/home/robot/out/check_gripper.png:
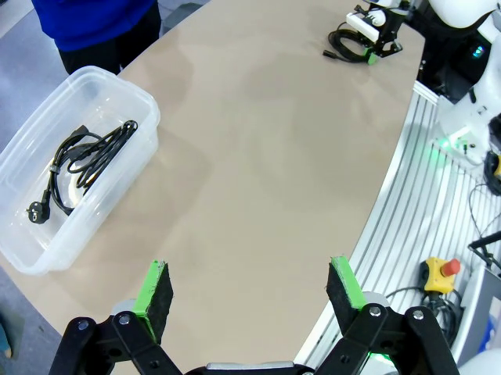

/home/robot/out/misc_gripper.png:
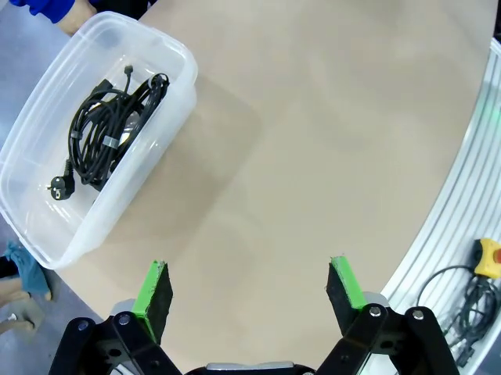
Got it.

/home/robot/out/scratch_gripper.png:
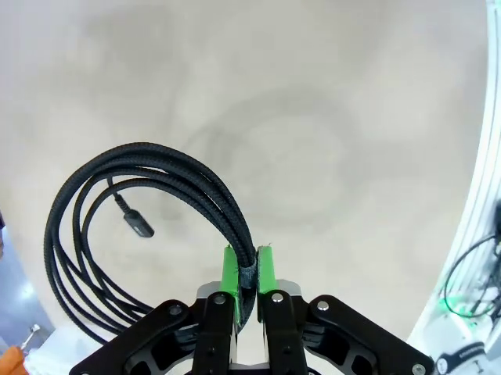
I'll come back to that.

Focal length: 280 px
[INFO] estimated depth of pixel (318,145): 23.8 cm
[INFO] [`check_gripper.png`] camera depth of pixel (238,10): 65.6 cm
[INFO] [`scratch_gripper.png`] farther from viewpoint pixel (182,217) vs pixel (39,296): Pixel (39,296)
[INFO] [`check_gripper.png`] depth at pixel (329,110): 55.6 cm
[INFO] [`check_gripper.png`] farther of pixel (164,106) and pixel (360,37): Pixel (360,37)
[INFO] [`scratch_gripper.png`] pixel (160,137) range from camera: 24.0 cm
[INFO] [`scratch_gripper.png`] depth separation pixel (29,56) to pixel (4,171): 5.6 cm
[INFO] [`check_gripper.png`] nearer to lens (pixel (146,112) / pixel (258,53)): Pixel (146,112)
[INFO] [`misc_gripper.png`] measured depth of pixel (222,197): 39.8 cm
